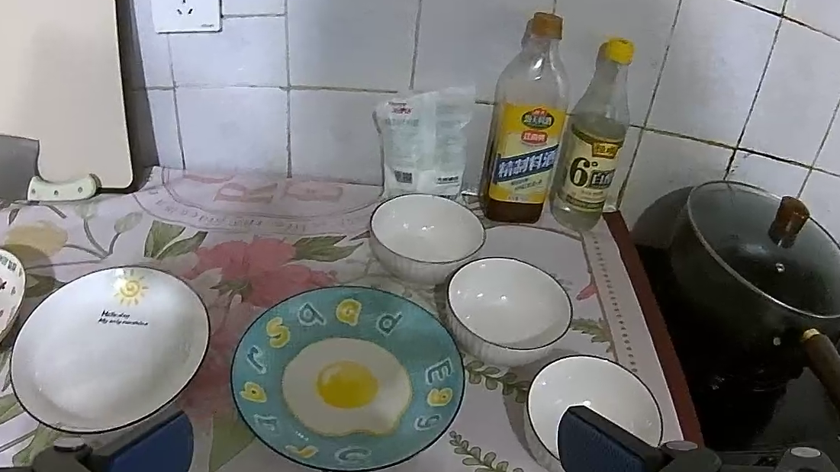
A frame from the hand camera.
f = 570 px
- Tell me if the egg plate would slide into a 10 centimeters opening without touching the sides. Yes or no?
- no
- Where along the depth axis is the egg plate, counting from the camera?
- Depth: 51.3 centimeters.
